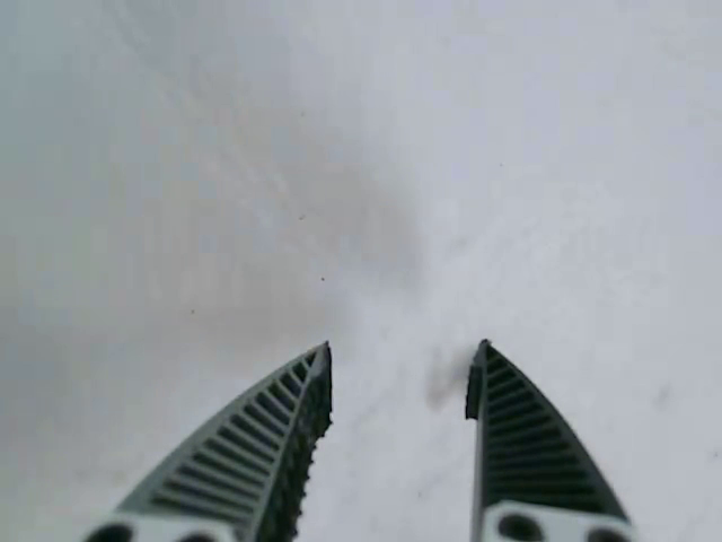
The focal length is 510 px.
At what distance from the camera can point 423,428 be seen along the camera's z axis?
0.509 feet

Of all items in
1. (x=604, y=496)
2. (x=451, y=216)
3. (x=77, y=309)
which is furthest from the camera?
(x=451, y=216)

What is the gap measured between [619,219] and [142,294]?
152 millimetres

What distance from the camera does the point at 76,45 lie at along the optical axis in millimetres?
141

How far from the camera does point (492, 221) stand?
0.162 metres

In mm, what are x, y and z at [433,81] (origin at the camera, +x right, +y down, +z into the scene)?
(23, -59, 160)

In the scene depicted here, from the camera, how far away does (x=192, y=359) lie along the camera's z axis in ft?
0.470

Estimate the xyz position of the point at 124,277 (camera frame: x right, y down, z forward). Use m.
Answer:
(-0.065, 0.002, 0.141)

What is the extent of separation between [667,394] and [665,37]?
0.123 m

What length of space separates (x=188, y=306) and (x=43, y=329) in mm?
37

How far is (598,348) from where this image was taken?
168 mm

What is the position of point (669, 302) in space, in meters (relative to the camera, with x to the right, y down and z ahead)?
(0.105, 0.010, 0.174)

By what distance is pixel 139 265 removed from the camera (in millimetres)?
142

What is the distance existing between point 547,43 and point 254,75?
0.315 ft

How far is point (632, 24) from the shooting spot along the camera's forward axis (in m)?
0.175

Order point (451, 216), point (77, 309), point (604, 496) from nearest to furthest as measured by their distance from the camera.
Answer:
point (604, 496) → point (77, 309) → point (451, 216)

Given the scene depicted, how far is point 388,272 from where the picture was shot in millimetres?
155

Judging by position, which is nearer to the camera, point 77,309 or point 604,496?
point 604,496

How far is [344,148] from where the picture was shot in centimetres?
15.4

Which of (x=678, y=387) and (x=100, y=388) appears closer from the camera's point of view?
(x=100, y=388)

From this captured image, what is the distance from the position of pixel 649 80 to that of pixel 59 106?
0.186m

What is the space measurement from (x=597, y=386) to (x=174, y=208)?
0.143 metres

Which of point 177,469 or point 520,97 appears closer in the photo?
point 177,469
